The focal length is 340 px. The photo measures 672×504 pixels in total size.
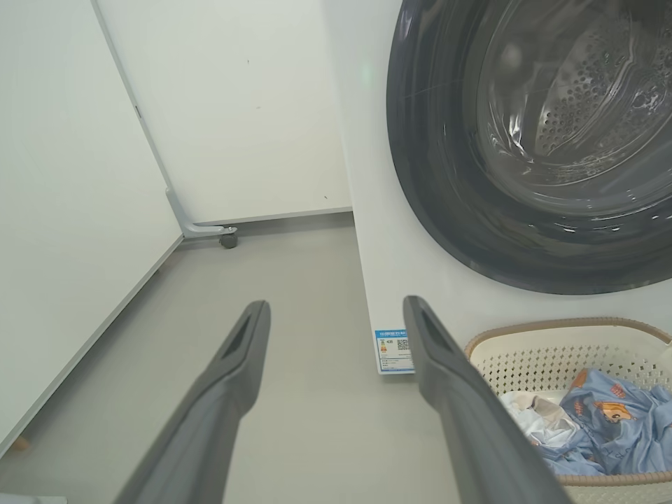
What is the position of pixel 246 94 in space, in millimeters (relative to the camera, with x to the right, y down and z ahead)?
(-260, -458, 1005)

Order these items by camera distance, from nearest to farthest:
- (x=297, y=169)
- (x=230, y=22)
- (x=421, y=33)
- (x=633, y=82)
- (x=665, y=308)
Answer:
(x=421, y=33)
(x=633, y=82)
(x=665, y=308)
(x=230, y=22)
(x=297, y=169)

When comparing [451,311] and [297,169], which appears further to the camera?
[297,169]

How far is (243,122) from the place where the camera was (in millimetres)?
1049

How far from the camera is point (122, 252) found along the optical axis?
0.92 metres

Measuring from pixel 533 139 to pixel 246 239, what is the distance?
3.308 feet

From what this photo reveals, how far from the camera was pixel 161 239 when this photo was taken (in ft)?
3.58

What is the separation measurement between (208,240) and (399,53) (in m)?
1.10

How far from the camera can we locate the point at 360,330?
768 mm

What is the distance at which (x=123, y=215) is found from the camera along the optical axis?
932 millimetres

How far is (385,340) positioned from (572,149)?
1.244 feet

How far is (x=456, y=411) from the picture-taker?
0.241 ft

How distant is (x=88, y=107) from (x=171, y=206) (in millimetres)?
391

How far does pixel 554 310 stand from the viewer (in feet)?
1.67

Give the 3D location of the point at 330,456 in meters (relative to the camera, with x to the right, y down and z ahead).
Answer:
(-0.009, 0.329, 0.537)

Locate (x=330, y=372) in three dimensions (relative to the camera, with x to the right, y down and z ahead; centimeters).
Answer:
(-1.0, 24.0, 68.1)

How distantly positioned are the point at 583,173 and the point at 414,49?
0.924ft

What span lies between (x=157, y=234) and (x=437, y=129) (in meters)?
0.97

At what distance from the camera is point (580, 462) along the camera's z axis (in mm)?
410

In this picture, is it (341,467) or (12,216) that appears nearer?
(341,467)

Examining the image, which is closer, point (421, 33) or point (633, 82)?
point (421, 33)

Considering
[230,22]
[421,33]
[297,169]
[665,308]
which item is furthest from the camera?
[297,169]

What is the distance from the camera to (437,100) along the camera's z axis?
14.41 inches
